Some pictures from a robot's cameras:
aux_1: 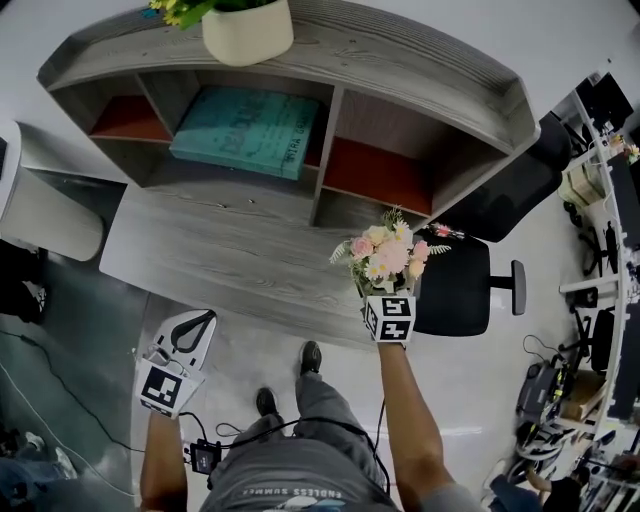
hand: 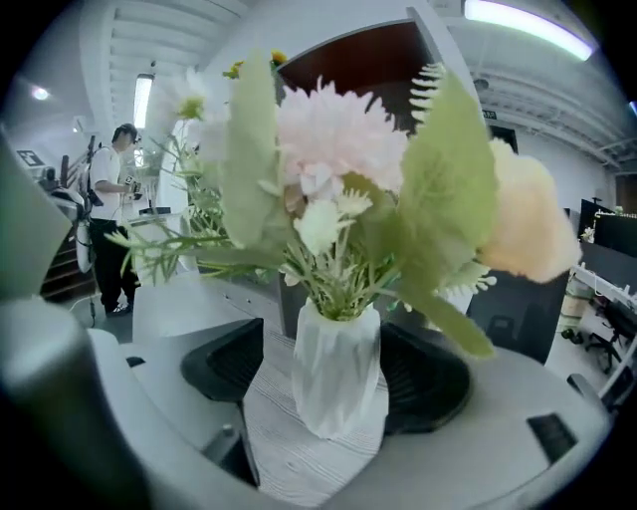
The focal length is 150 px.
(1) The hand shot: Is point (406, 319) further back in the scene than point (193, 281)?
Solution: no
